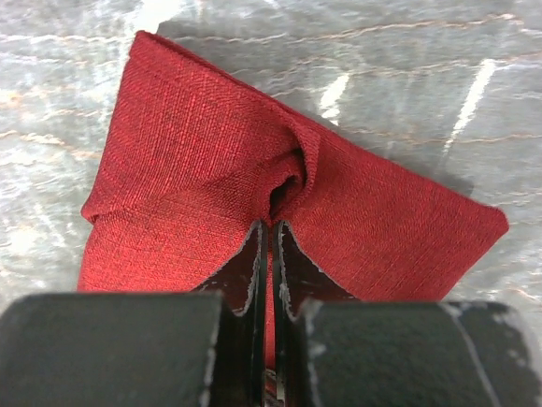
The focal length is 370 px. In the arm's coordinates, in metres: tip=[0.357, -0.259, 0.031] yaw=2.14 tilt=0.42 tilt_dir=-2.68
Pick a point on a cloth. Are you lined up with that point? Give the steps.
Cloth: at (206, 156)
Spot straight below the gripper: (269, 205)
Offset right in the picture ~ -0.024 m
Offset up in the picture ~ 0.032 m
Picture right, in the arm's axes = (cos(yaw), sin(yaw)) = (cos(2.14), sin(2.14)) = (-0.539, 0.842)
Picture up, in the arm's axes = (-sin(yaw), cos(yaw)) = (-0.842, -0.539)
Move = offset right * picture right + offset up * picture up = -0.024 * (-0.539, 0.842) + 0.032 * (-0.842, -0.539) = (-0.014, -0.037) m
New position = tip + move = (0.357, -0.259) + (-0.014, -0.037) = (0.343, -0.296) m
Distance to move = sqrt((-0.014)**2 + (-0.037)**2) = 0.040 m
Lined up (within 0.02 m)? 0.040 >= 0.02, so no
